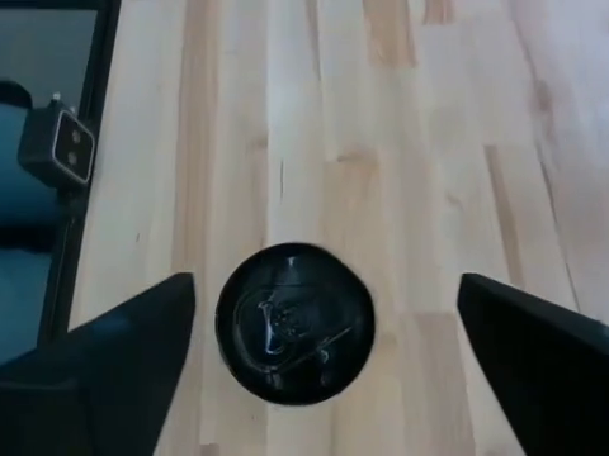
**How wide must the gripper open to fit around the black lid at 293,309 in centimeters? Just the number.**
5.4

